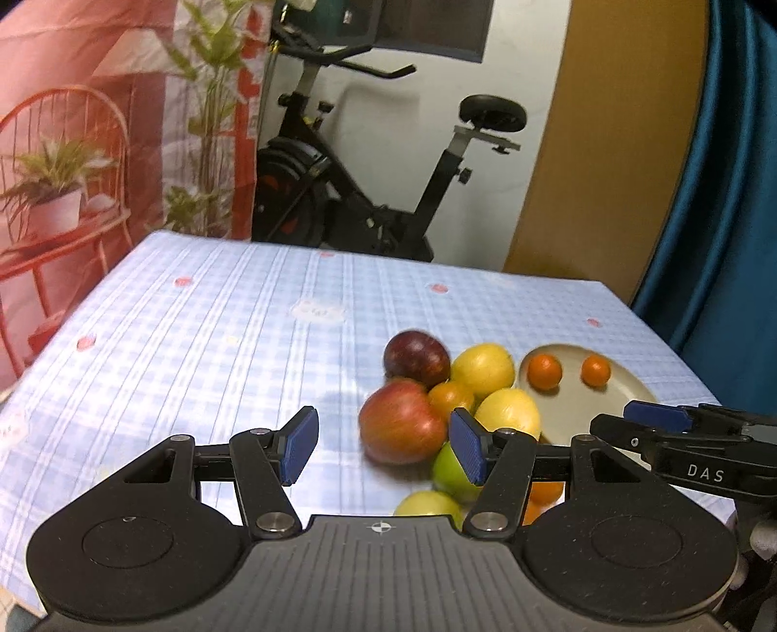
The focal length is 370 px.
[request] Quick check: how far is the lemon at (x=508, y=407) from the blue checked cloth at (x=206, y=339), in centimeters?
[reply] Roughly 30cm in a straight line.
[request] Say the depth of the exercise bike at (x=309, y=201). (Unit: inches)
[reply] Estimated at 48in.
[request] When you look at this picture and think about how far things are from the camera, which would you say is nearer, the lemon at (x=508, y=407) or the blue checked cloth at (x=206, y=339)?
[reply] Should be the lemon.
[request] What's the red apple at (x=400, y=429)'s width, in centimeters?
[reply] Just about 6cm.
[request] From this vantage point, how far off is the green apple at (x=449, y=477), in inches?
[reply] 9in or so.
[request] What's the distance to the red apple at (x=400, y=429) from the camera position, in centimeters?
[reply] I'd say 24cm.
